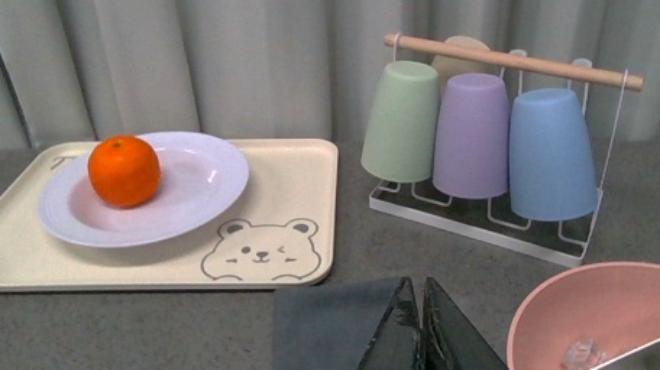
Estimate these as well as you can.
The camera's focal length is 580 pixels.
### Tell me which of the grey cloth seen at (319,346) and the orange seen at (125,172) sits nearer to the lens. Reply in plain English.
Of the grey cloth seen at (319,346) and the orange seen at (125,172), the shallower in depth is the grey cloth.

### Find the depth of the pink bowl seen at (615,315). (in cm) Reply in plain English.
The pink bowl seen at (615,315) sits 41.6 cm from the camera.

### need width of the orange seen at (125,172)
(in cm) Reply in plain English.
The width of the orange seen at (125,172) is 7.3 cm.

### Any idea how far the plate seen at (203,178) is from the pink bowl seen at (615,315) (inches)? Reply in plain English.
The vector from the plate seen at (203,178) to the pink bowl seen at (615,315) has a length of 18.9 in.

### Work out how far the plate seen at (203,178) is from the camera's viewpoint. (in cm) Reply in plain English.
The plate seen at (203,178) lies at roughly 70.4 cm from the camera.

